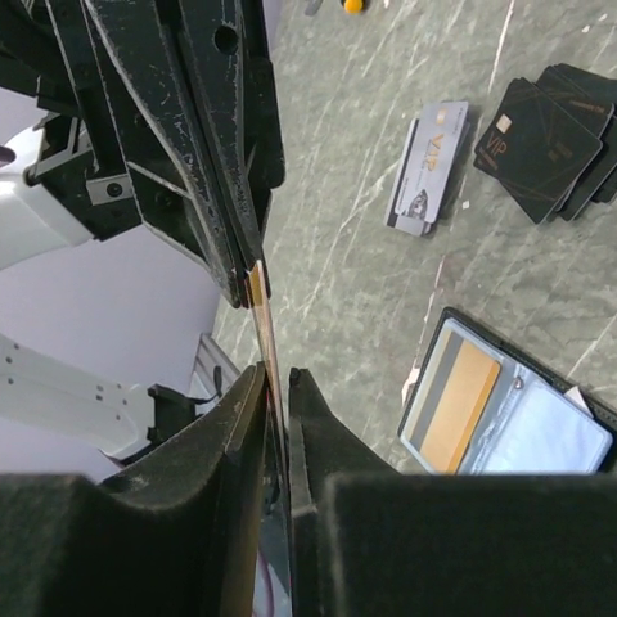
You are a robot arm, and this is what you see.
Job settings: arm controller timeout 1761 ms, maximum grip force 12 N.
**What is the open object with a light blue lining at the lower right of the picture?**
A wallet

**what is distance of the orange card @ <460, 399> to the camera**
34.7 cm.

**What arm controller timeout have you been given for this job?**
1761 ms

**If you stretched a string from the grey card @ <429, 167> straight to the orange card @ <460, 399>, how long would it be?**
approx 17.2 cm

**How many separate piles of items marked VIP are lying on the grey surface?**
Two

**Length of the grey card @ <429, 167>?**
I'd put the grey card @ <429, 167> at 9.9 cm.

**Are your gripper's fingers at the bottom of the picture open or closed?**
Closed

